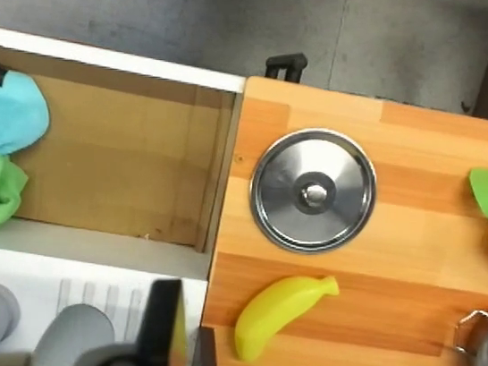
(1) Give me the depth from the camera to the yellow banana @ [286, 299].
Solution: approx. 502 millimetres
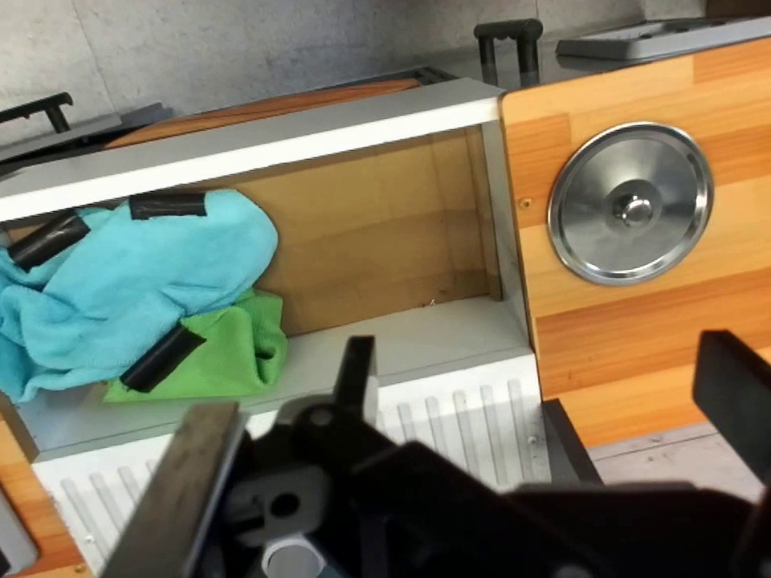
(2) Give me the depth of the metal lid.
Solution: approx. 341 millimetres
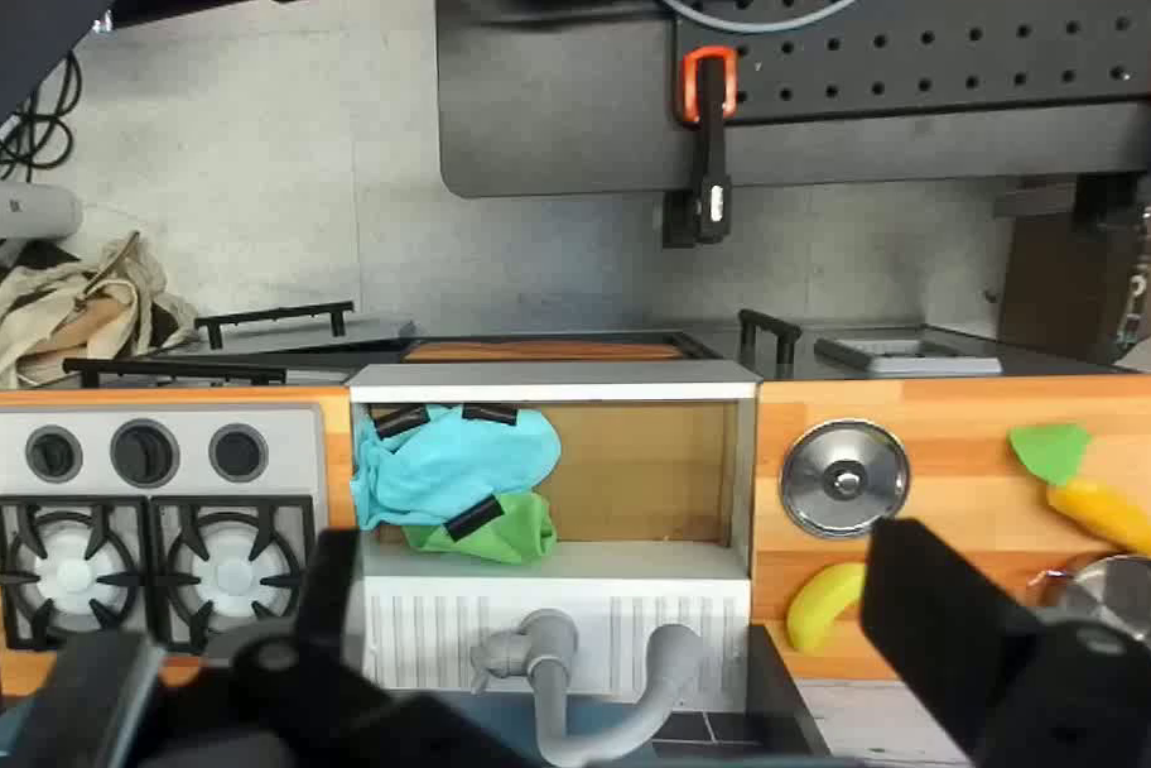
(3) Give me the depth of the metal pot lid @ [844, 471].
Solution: approx. 728 millimetres
